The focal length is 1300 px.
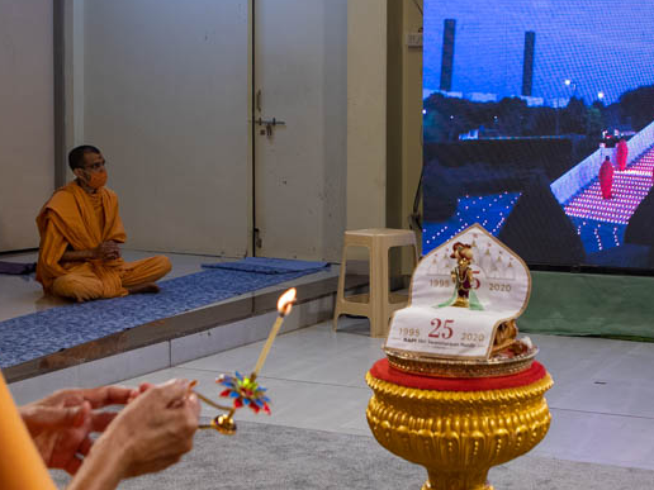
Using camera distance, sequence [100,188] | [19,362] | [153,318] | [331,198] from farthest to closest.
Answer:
[331,198] → [100,188] → [153,318] → [19,362]

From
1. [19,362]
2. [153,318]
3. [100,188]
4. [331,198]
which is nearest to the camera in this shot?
[19,362]

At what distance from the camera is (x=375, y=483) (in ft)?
13.2

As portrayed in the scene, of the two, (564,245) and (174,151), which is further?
(174,151)

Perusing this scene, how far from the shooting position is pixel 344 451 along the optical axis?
14.5 ft

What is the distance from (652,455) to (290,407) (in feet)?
4.82

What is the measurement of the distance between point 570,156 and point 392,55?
1730 millimetres

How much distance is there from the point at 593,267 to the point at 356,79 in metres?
2.10

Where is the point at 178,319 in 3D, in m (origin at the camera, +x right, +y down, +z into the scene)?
(-0.74, 0.37, 6.45)

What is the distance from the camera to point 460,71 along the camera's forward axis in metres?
7.33

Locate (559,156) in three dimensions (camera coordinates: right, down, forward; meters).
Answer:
(1.27, -0.48, 7.11)

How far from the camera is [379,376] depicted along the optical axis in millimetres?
2714

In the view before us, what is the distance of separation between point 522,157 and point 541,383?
4.65 m

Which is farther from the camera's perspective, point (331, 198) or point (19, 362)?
point (331, 198)

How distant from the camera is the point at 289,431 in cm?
474

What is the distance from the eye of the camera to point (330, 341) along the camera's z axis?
684 centimetres

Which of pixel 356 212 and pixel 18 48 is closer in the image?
pixel 356 212

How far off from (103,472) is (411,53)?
7.07 m

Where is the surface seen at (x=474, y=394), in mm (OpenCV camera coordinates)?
(294, 298, 2581)

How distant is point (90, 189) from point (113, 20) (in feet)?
9.16

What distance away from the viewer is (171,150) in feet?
32.6

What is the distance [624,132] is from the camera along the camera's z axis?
6.96 metres

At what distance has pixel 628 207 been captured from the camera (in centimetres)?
699
